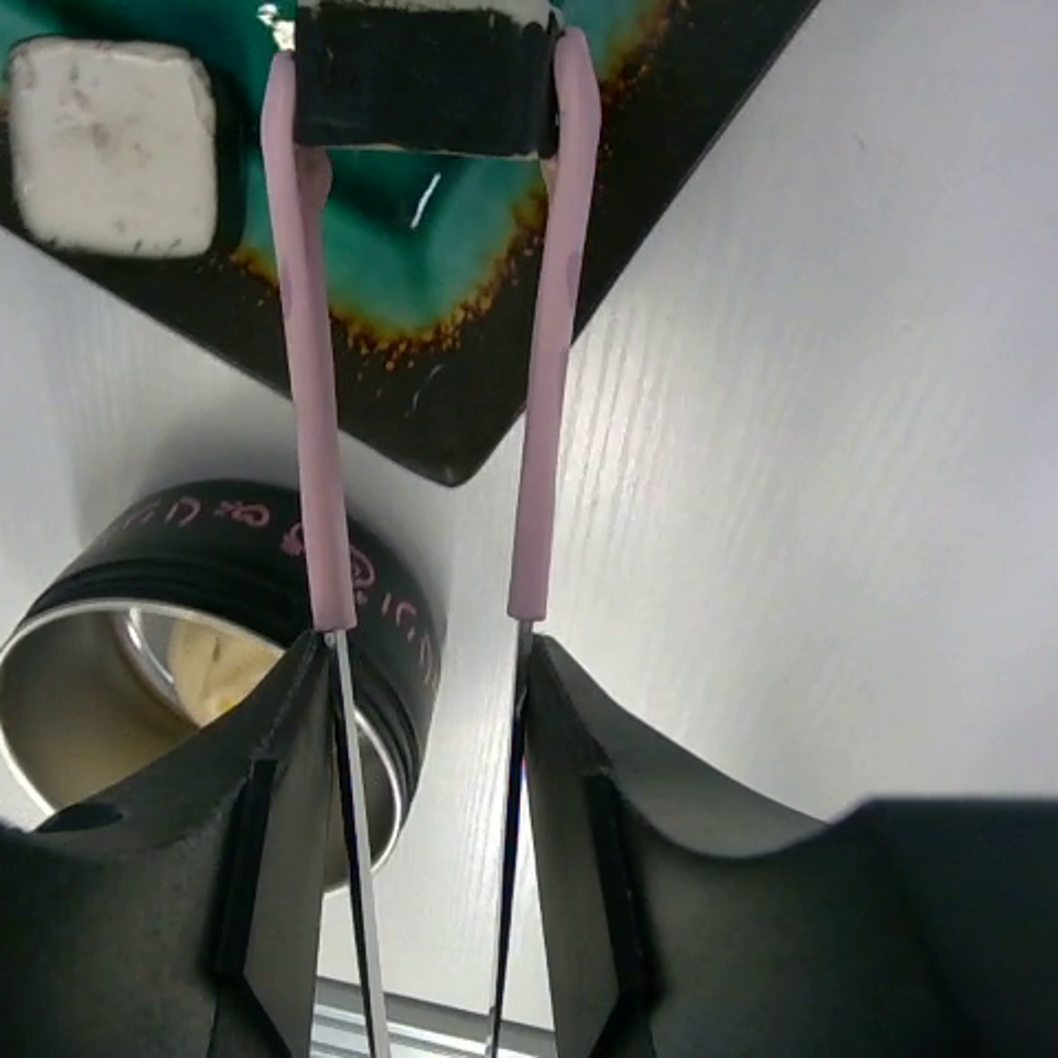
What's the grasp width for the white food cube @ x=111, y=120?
Around 4.2 centimeters
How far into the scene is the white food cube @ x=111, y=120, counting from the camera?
Around 16.8 centimeters
